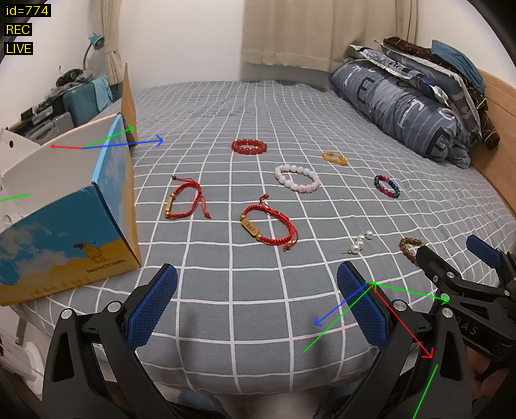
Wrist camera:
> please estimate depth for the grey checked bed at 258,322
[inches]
6.0 in.
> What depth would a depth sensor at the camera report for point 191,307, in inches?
6.2 in.
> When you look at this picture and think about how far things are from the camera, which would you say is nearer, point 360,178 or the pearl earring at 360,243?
The pearl earring at 360,243.
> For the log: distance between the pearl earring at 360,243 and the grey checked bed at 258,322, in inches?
5.9 in.
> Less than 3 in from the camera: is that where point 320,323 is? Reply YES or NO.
NO.
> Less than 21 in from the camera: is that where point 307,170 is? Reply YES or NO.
YES.
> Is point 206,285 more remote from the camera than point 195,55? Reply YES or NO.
NO.
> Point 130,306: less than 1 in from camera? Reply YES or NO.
NO.
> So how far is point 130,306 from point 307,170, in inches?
12.8 in.
